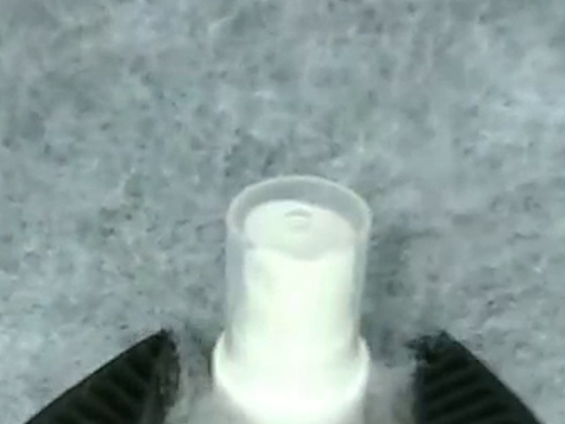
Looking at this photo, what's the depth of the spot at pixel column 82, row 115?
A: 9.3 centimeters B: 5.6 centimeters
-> A
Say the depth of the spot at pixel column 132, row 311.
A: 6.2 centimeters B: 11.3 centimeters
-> B
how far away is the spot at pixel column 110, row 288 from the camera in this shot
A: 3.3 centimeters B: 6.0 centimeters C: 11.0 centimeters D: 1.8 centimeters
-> C
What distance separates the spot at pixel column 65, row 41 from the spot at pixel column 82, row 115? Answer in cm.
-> 1.0 centimeters.
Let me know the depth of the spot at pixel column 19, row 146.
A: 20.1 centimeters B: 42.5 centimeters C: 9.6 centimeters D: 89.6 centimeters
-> C
